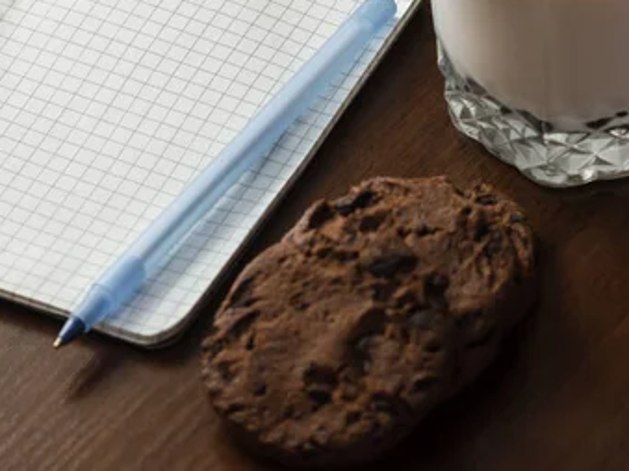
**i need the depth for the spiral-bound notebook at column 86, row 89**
26.4 in.

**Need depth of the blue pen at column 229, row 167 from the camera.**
Depth: 25.2 in.

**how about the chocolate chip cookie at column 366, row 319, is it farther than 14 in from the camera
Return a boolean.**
True

